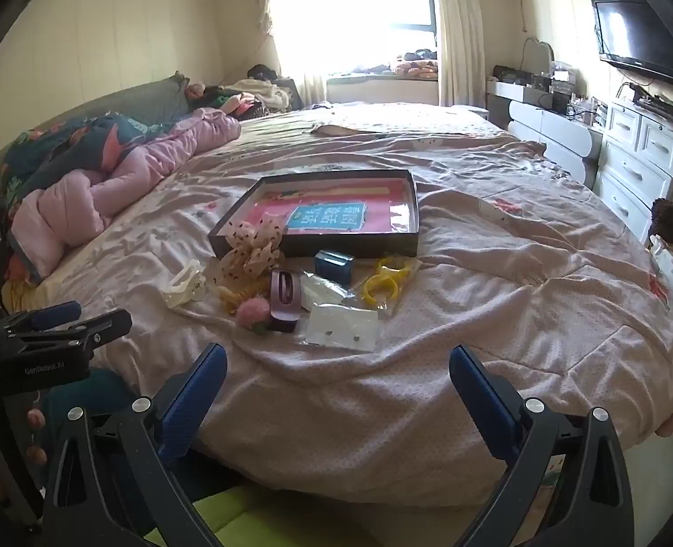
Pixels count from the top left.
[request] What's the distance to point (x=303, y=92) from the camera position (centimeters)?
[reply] 240.3 cm
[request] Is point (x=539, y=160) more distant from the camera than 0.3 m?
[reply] yes
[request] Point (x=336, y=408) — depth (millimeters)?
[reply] 203 mm
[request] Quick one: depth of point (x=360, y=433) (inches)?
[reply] 7.4 in
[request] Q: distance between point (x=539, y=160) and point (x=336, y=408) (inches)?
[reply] 32.8 in
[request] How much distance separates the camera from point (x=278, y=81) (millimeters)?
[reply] 2235 mm
